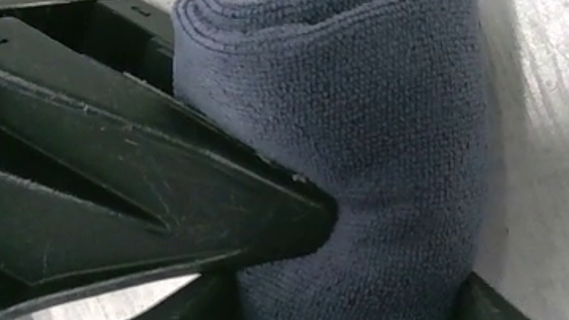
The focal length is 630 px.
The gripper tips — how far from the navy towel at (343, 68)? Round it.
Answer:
about 0.06 meters
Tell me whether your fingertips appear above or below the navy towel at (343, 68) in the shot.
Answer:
below
